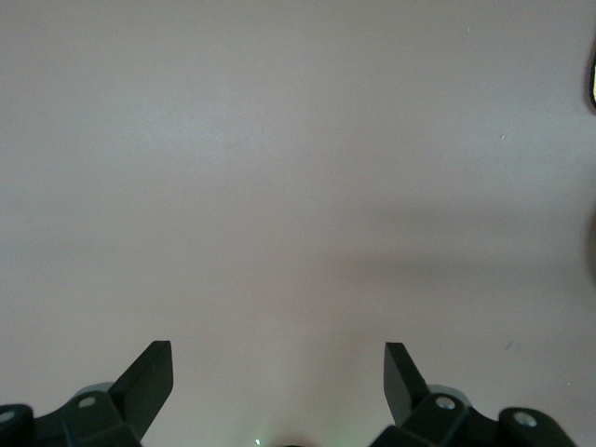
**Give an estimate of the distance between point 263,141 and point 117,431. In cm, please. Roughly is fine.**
57 centimetres

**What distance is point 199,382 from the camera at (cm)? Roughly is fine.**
71 centimetres

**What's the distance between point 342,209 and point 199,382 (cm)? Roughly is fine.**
44 centimetres

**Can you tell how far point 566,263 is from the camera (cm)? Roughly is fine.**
63 centimetres

